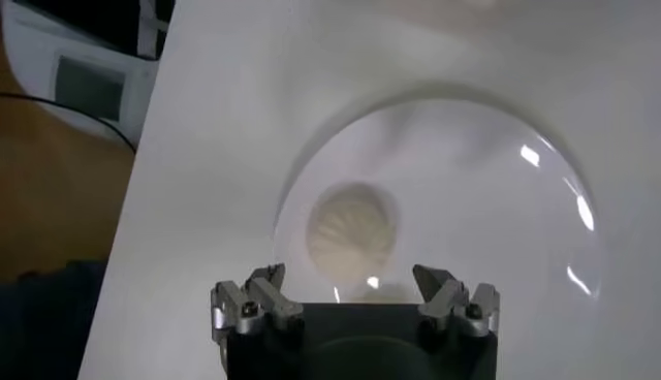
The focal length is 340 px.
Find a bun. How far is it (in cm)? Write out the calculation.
Location: (351, 229)
Opposite edges: (325, 196), (375, 276)
Size in pixels = sqrt((375 - 325)^2 + (276 - 196)^2) = 94 px
Real size: about 9.4 cm
Distance = focal length * real size / size in pixels = 340 * 9.4 / 94 = 34.0 cm
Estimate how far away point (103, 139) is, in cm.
108.3
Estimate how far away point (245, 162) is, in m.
0.344
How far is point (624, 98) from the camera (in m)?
0.342
